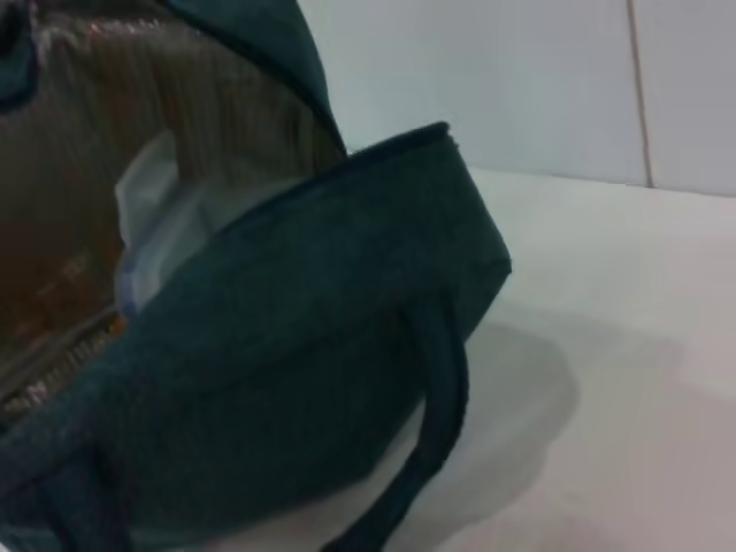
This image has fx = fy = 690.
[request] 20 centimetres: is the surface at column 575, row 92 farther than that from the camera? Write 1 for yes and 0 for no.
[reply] 1
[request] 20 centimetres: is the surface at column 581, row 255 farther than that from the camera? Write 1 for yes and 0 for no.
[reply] 1
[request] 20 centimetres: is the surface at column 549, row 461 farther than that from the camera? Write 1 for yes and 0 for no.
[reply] 1
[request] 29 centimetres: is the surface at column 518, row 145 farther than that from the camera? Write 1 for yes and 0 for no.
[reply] 1
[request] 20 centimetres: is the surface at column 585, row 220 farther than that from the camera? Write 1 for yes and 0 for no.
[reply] 1
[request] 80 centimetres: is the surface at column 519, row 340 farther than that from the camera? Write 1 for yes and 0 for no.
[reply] 0
